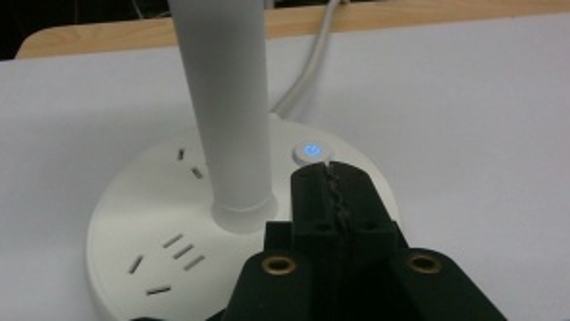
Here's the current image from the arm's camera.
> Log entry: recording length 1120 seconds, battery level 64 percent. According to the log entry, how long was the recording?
1120 seconds
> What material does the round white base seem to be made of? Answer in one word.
Plastic
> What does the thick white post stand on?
A round white base
> Identify whichever of the small button at x=309, y=150 and the upright white post at x=224, y=77 lies farther from the camera.
For the small button at x=309, y=150 versus the upright white post at x=224, y=77, the deeper object is the small button.
> Roughly how much farther back than the point at x=14, y=248 is the point at x=488, y=168?
The distance from the camera to the point at x=488, y=168 exceeds that to the point at x=14, y=248 by 3.6 centimeters.
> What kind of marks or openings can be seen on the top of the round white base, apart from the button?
Narrow dark slots
